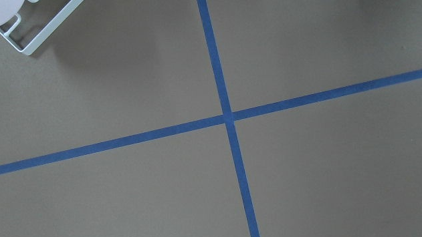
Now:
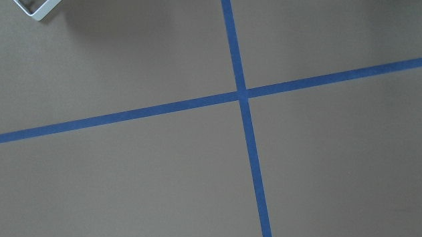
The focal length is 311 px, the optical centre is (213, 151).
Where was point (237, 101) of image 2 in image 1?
[224, 124]
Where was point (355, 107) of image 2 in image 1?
[337, 124]
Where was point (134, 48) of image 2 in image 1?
[122, 78]
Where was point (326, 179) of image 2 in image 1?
[313, 195]
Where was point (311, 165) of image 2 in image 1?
[298, 182]
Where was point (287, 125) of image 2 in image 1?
[273, 145]
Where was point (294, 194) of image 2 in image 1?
[283, 211]
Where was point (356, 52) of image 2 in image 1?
[336, 72]
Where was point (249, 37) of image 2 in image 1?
[232, 62]
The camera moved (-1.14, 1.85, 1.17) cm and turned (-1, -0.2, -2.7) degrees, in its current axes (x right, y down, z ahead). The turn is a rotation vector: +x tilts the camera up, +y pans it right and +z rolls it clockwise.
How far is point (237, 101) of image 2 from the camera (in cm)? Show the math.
Match in image 1: (224, 124)
Lens distortion: small
Without the rotation = (224, 124) rotated by (1, 0.2, 2.7) degrees = (226, 119)
Shift in y = 119 - 101 = 18 px
Pixels from centre = 119 - 151 = -32 px
Depth = (focal length * move down - pixels from centre * move ahead) / shift = (311 * 1.85 - (-32) * 1.17) / 18 = (575.35 - (-37.44)) / 18 = 612.79 / 18 = 34.0 cm
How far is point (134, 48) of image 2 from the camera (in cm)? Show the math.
Match in image 1: (122, 78)
Lens distortion: small
Without the rotation = (122, 78) rotated by (1, 0.2, 2.7) degrees = (126, 68)
Shift in y = 68 - 48 = 20 px
Pixels from centre = 68 - 151 = -83 px
Depth = (focal length * move down - pixels from centre * move ahead) / shift = (311 * 1.85 - (-83) * 1.17) / 20 = (575.35 - (-97.11)) / 20 = 672.46 / 20 = 33.6 cm
